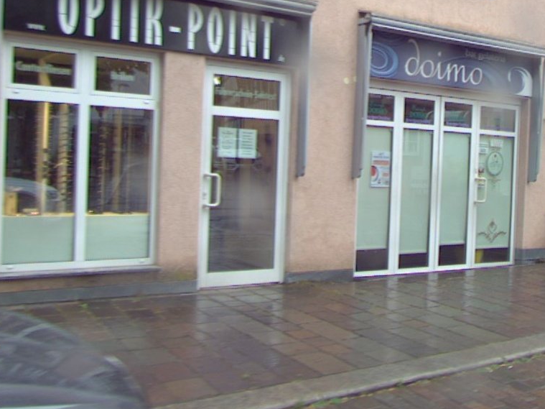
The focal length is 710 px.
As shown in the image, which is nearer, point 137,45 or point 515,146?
point 137,45

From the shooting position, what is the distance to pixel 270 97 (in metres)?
8.16

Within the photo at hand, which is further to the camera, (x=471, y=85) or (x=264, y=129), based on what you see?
(x=471, y=85)

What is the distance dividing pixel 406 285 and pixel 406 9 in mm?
3321

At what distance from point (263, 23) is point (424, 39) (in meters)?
2.28

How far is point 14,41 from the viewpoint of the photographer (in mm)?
6346

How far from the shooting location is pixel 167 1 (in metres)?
6.93

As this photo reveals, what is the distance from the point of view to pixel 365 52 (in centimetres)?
811

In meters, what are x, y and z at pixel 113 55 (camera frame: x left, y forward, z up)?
(1.49, 6.74, 1.35)

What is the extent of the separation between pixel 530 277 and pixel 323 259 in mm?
3711

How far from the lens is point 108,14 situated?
21.6 ft

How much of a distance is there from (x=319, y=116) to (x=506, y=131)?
341 cm

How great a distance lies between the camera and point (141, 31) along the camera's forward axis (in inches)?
265

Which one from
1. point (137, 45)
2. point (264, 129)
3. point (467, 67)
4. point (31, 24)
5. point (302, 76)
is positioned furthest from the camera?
point (467, 67)

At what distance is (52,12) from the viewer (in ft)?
20.8

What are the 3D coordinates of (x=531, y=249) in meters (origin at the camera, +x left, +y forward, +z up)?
(-3.72, 9.93, -0.62)

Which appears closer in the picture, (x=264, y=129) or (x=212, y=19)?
(x=212, y=19)

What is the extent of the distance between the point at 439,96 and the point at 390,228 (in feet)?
5.93

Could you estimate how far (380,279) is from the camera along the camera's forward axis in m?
8.20

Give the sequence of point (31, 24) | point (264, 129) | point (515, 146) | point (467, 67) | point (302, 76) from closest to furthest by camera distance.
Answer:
point (31, 24)
point (302, 76)
point (264, 129)
point (467, 67)
point (515, 146)

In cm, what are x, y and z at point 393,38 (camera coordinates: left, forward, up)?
(-145, 831, 191)

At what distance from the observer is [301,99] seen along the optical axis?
775cm

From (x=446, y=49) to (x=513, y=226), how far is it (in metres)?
2.73
